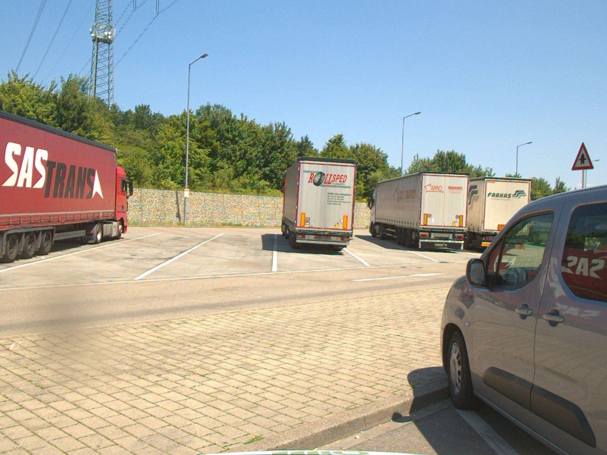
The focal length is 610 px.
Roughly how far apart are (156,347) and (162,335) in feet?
2.16

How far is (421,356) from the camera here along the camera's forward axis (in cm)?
671

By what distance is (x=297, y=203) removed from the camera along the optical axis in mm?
26209

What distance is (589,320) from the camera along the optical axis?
333 cm

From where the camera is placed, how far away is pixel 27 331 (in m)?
7.86

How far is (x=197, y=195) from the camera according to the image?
163ft

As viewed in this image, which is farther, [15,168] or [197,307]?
[15,168]

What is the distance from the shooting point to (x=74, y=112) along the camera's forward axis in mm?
44544

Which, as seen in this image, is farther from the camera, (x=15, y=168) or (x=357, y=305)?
(x=15, y=168)

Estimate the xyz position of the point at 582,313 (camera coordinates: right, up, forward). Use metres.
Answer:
(1.51, -0.44, 3.37)

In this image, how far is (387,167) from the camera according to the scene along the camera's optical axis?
74551mm

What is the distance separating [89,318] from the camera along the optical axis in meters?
8.92

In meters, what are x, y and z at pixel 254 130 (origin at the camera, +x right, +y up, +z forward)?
(-4.72, 8.92, 58.82)

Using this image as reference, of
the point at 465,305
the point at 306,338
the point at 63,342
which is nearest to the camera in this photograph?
the point at 465,305

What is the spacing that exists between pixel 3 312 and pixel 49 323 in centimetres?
187

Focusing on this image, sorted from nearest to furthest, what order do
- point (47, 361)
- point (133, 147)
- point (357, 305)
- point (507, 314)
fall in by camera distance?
point (507, 314) → point (47, 361) → point (357, 305) → point (133, 147)

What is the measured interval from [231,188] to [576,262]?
2069 inches

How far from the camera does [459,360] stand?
17.9 ft

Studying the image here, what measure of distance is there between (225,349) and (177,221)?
42.0m

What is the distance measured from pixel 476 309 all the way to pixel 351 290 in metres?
8.50

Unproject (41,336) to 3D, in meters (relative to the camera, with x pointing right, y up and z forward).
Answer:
(-2.94, -1.17, 6.82)

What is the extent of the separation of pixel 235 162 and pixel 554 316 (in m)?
53.6

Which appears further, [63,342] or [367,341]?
[367,341]
